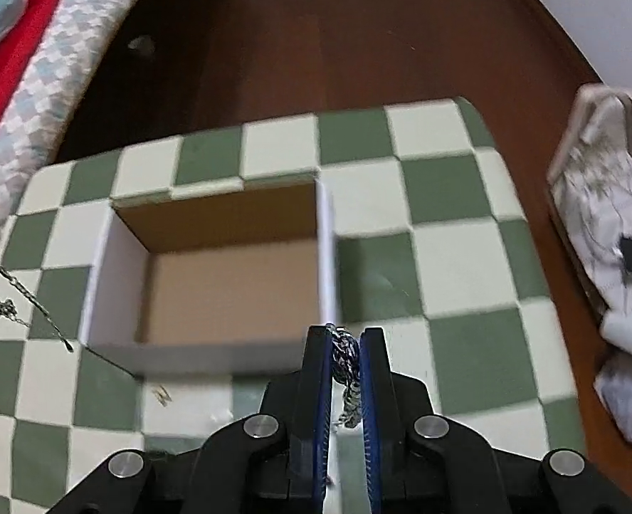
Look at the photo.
Work out whether the surface at <357, 481> or the surface at <6, 286> is the more distant one.
Options: the surface at <357, 481> | the surface at <6, 286>
Answer:
the surface at <6, 286>
How far does the surface at <19, 352> lie from the point of view of this shot?
Options: 0.367 metres | 0.170 metres
Answer:
0.367 metres
Which is the closer of the two, the surface at <415, 409> or the surface at <244, 398>?
Options: the surface at <244, 398> | the surface at <415, 409>
Answer:
the surface at <415, 409>
